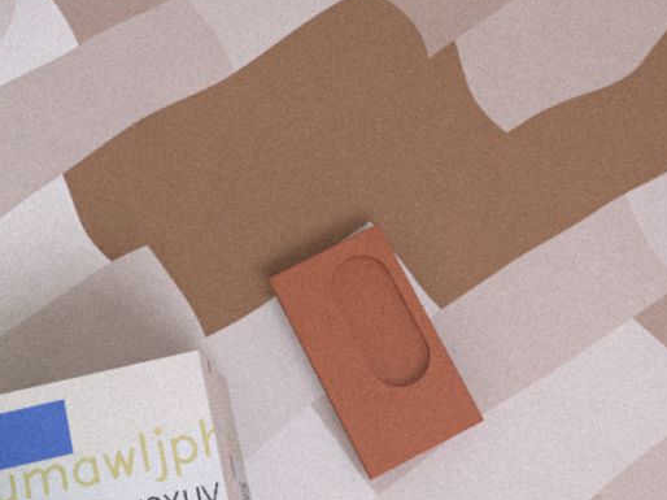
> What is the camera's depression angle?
77 deg.
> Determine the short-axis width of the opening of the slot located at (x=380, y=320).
1.0 inches.
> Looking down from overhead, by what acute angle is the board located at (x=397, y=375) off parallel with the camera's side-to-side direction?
63 deg.
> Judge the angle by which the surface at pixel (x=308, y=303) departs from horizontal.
0 deg.
